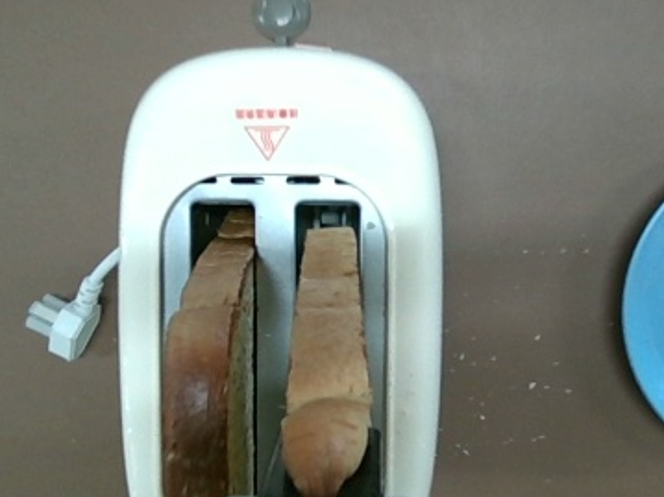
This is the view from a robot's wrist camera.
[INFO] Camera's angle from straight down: 9 deg
